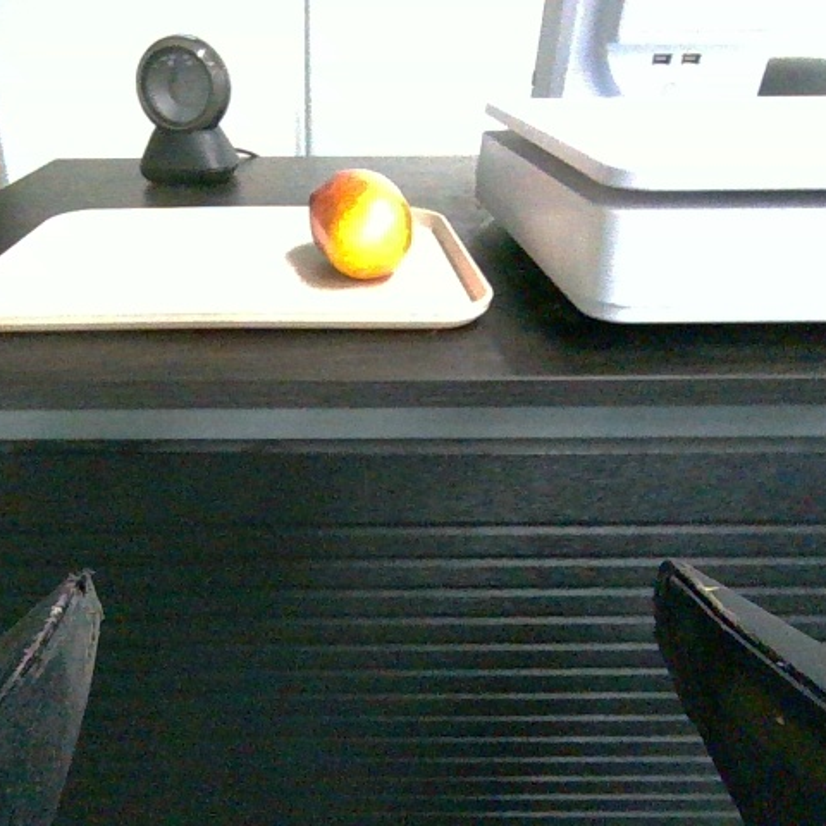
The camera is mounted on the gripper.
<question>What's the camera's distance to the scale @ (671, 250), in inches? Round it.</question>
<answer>12 inches</answer>
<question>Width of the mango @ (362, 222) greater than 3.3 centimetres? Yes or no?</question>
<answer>Yes</answer>
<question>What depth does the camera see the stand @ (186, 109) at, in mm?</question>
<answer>675 millimetres</answer>
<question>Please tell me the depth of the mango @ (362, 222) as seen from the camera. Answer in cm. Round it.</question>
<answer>41 centimetres</answer>
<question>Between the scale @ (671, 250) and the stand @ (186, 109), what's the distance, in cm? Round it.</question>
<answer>51 centimetres</answer>
